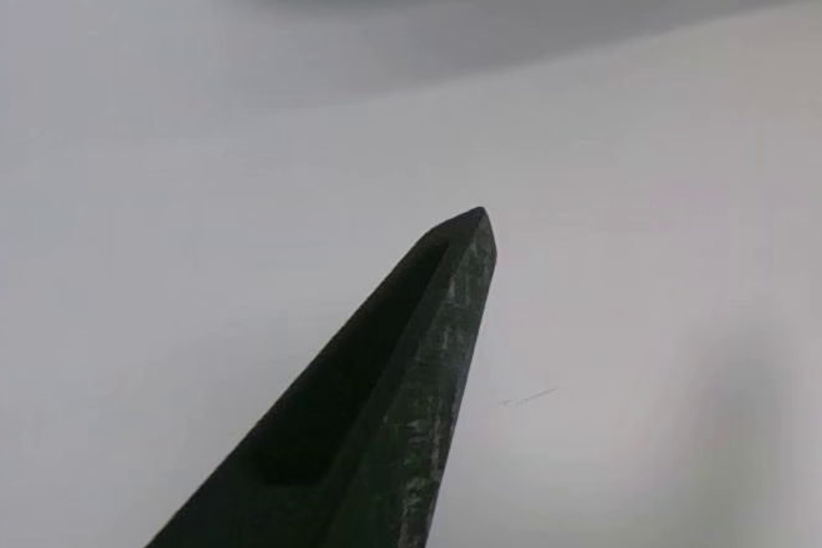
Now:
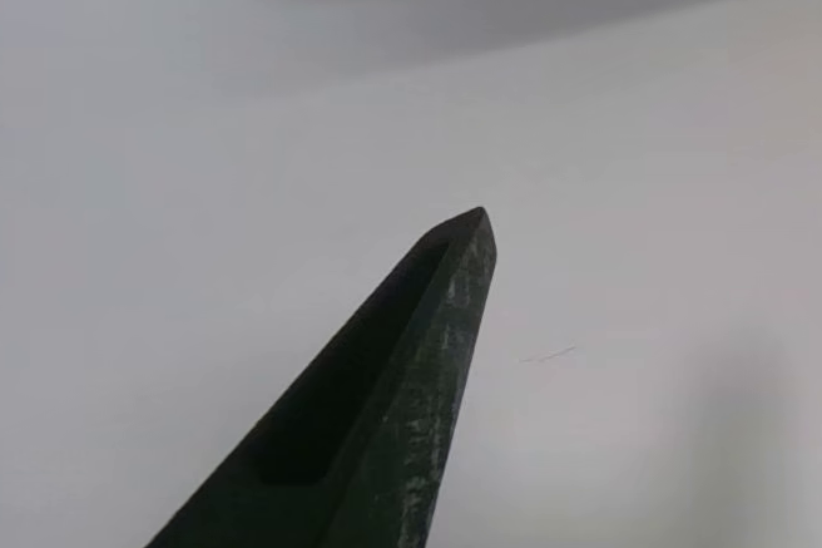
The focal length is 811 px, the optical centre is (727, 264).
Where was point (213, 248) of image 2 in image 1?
[189, 281]
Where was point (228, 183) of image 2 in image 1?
[205, 213]
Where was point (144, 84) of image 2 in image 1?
[121, 108]
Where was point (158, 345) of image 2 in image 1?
[132, 382]
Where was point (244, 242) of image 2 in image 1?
[221, 275]
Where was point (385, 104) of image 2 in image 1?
[365, 130]
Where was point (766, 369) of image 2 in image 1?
[751, 411]
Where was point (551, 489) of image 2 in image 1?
[531, 537]
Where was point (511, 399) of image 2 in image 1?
[491, 441]
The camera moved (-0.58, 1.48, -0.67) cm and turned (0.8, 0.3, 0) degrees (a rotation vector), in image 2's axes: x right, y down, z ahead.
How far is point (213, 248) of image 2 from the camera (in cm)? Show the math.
Match in image 1: (189, 281)
Lens distortion: small
Corrected for the turn = (189, 281) rotated by (-0.8, -0.3, 0) degrees = (183, 292)
Disparity in y = 292 - 248 = 44 px
Pixels from centre = 292 - 264 = 28 px
Depth = (focal length * move down - pixels from centre * move ahead) / disparity = (811 * 1.48 - 28 * (-0.67)) / 44 = (1200.28 - (-18.76)) / 44 = 1219.04 / 44 = 27.7 cm
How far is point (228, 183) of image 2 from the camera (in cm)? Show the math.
Match in image 1: (205, 213)
Lens distortion: small
Corrected for the turn = (205, 213) rotated by (-0.8, -0.3, 0) degrees = (199, 224)
Disparity in y = 224 - 183 = 41 px
Pixels from centre = 224 - 264 = -40 px
Depth = (focal length * move down - pixels from centre * move ahead) / disparity = (811 * 1.48 - (-40) * (-0.67)) / 41 = (1200.28 - 26.8) / 41 = 1173.48 / 41 = 28.6 cm
